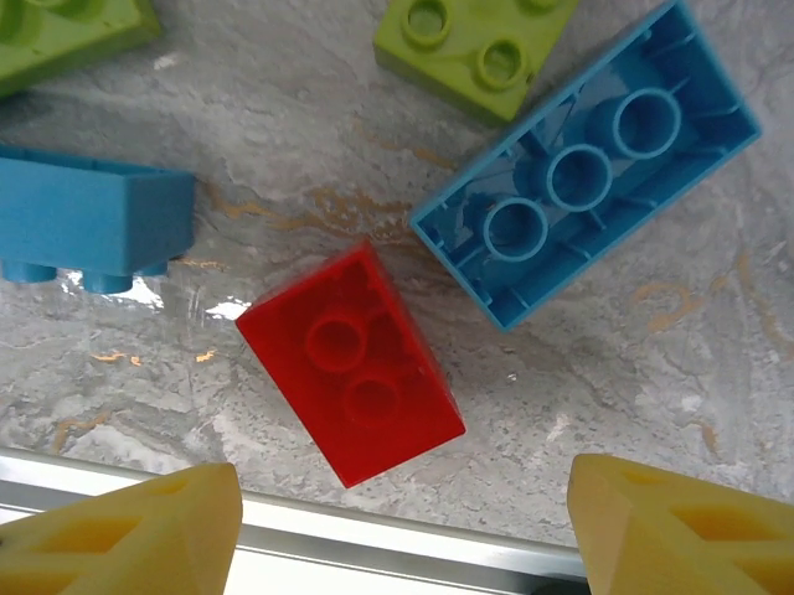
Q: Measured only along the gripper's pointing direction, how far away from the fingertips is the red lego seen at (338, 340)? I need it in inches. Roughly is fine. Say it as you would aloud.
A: One inch.
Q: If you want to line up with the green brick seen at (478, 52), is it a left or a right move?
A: Right.
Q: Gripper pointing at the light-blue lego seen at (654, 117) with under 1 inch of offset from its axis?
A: No.
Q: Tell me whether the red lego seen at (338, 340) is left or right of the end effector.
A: Left.
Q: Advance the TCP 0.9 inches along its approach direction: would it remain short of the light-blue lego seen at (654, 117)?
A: Yes.
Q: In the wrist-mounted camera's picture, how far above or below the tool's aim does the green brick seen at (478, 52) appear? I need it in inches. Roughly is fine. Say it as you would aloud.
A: Up by three inches.
